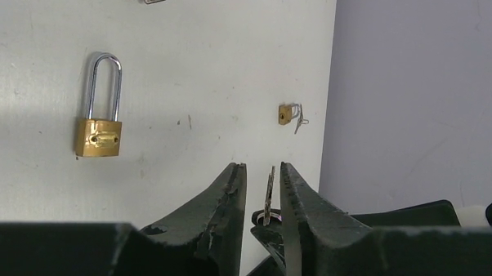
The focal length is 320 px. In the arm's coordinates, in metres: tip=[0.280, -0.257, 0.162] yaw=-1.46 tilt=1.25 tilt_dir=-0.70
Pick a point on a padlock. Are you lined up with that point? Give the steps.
Padlock: at (99, 135)
Spot straight below the gripper: (66, 141)
Gap right in the picture ≈ 0.016 m
Gap up in the picture ≈ 0.002 m
Picture right, in the arm's axes = (cos(yaw), sin(yaw)) = (cos(-1.46), sin(-1.46)) = (0.111, -0.994)
Picture up, in the arm's axes = (-sin(yaw), cos(yaw)) = (0.994, 0.111)
Move = gap right × picture right + gap up × picture up = 0.016 × (0.111, -0.994) + 0.002 × (0.994, 0.111) = (0.004, -0.016) m
Goal = tip + move = (0.280, -0.257) + (0.004, -0.016) = (0.284, -0.273) m
Length of the move = √(0.004² + (-0.016)²) = 0.016 m
Lined up (within 0.02 m)? 0.016 < 0.02, so yes
